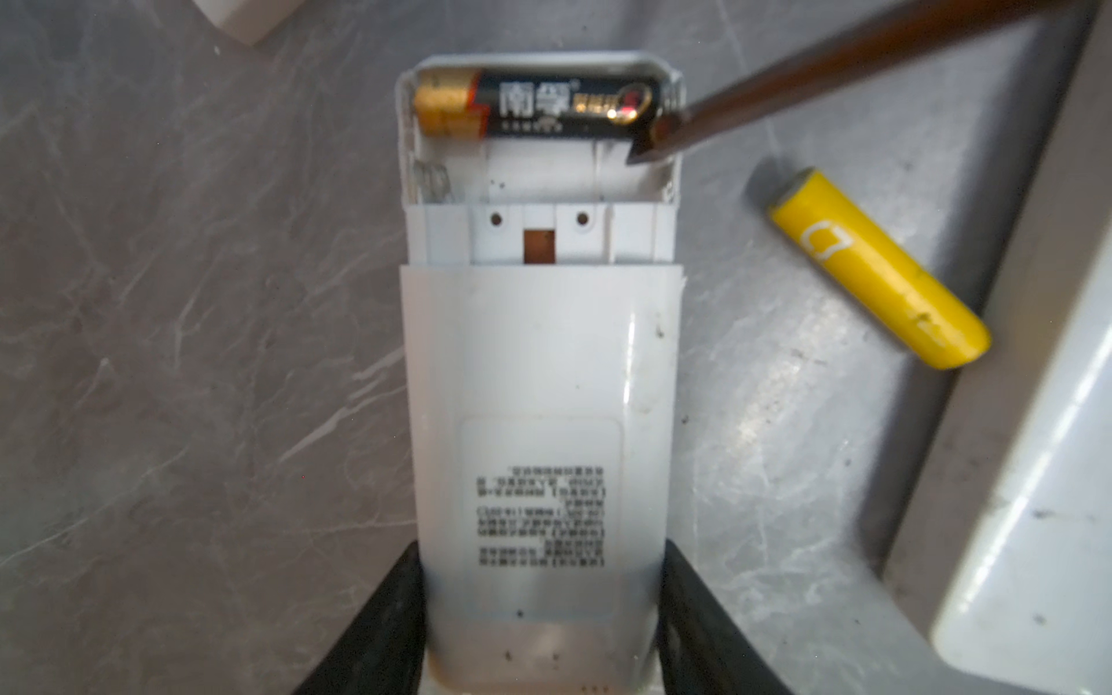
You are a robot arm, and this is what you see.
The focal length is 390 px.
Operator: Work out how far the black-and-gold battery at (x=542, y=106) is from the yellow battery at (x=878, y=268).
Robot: Around 6.5 cm, point to point.
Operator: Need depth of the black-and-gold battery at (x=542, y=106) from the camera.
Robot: 6.7 cm.
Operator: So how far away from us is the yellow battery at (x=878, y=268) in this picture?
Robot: 6.9 cm, roughly.
